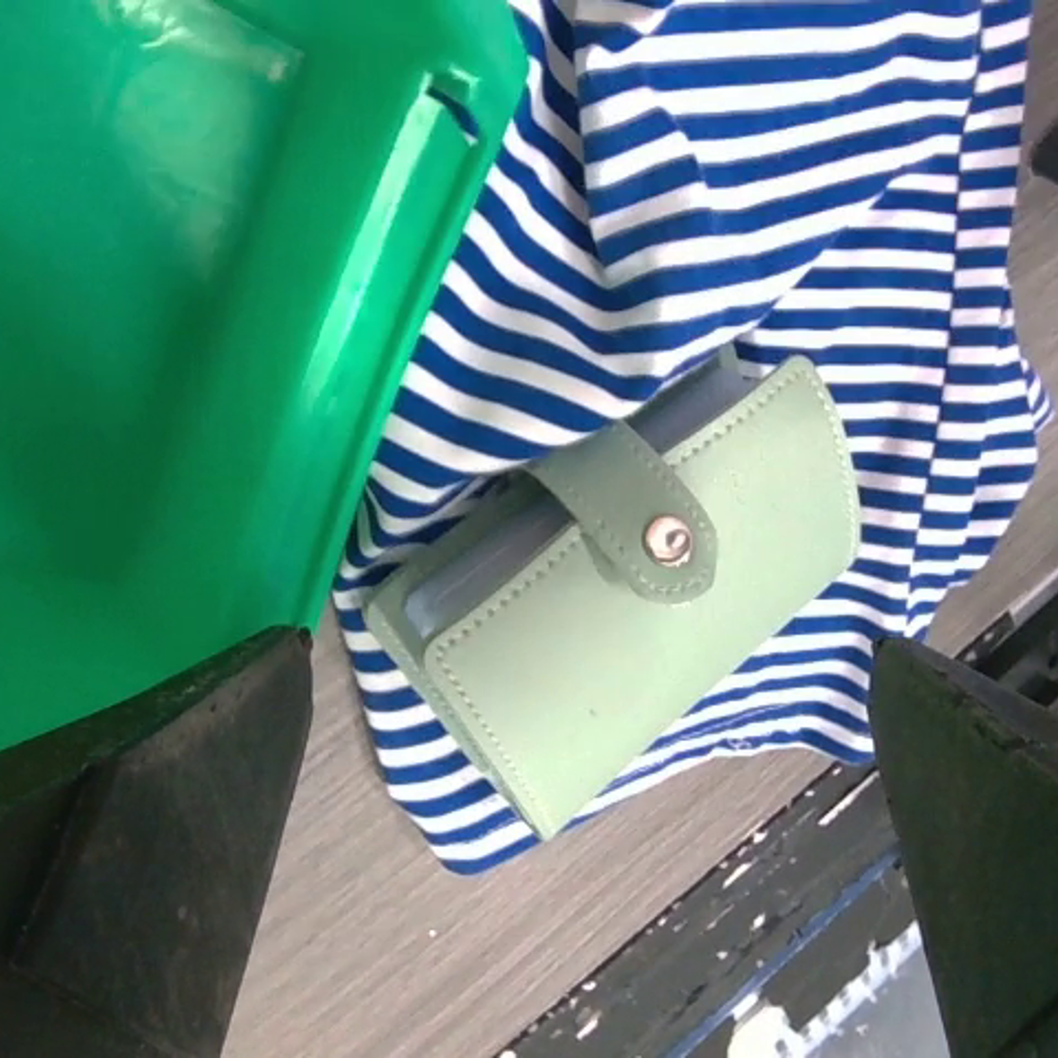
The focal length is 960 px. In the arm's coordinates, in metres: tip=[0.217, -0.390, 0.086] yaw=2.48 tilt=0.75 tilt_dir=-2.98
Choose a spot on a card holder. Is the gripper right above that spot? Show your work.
Card holder: at (695, 538)
Going straight down, the gripper lands at: (442, 543)
Gap right in the picture ≈ 0.041 m
Gap up in the picture ≈ 0.003 m
Picture right, in the arm's axes = (cos(yaw), sin(yaw)) = (cos(2.48), sin(2.48)) = (-0.789, 0.614)
Picture up, in the arm's axes = (-sin(yaw), cos(yaw)) = (-0.614, -0.789)
Move = gap right × picture right + gap up × picture up = 0.041 × (-0.789, 0.614) + 0.003 × (-0.614, -0.789) = (-0.034, 0.023) m
Goal = tip + move = (0.217, -0.390) + (-0.034, 0.023) = (0.183, -0.367) m
Distance to move = √((-0.034)² + 0.023²) = 0.041 m
Lined up (within 0.02 m)? 0.041 ≥ 0.02, so no
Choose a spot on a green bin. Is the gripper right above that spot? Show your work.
Green bin: at (195, 166)
Going straight down, the gripper lands at: (442, 543)
Gap right in the picture ≈ -0.037 m
Gap up in the picture ≈ 0.072 m
Picture right, in the arm's axes = (cos(yaw), sin(yaw)) = (cos(2.48), sin(2.48)) = (-0.789, 0.614)
Picture up, in the arm's axes = (-sin(yaw), cos(yaw)) = (-0.614, -0.789)
Move = gap right × picture right + gap up × picture up = -0.037 × (-0.789, 0.614) + 0.072 × (-0.614, -0.789) = (-0.015, -0.080) m
Goal = tip + move = (0.217, -0.390) + (-0.015, -0.080) = (0.202, -0.470) m
Distance to move = √((-0.015)² + (-0.080)²) = 0.081 m
Lined up (within 0.02 m)? 0.081 ≥ 0.02, so no
